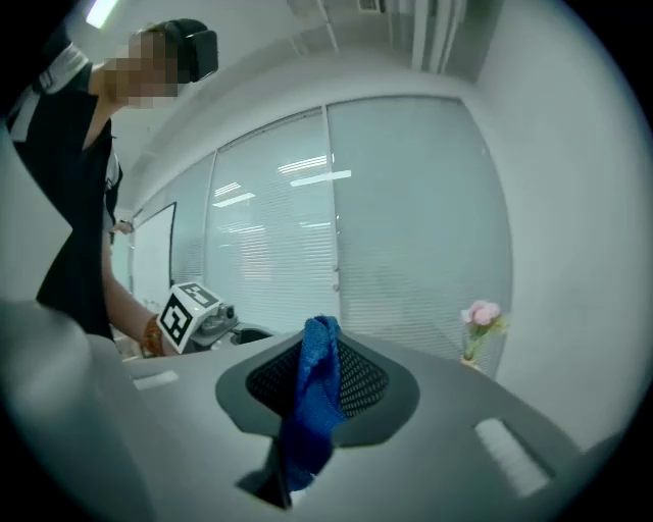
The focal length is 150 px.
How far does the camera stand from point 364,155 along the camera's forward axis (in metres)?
0.796

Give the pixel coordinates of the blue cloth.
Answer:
[311,408]

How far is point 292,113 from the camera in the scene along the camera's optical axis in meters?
0.892

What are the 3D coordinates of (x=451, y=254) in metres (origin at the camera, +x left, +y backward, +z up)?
(-0.646, -0.676, 0.006)

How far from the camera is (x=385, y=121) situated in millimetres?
771

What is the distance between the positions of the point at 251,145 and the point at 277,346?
55.31 inches

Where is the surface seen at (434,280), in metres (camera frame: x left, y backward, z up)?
(-0.547, -0.694, -0.130)

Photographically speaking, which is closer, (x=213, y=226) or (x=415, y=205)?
(x=415, y=205)

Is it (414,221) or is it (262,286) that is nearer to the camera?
(414,221)

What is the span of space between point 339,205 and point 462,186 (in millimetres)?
727

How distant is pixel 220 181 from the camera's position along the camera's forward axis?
40.39 inches

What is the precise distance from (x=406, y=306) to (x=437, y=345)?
1.003ft

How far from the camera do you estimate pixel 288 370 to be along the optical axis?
0.075 metres

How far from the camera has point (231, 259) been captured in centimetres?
94.1

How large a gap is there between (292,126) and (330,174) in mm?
544

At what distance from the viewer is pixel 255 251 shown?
0.904m

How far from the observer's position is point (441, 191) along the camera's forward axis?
693 mm

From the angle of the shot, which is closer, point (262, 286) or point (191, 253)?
point (262, 286)
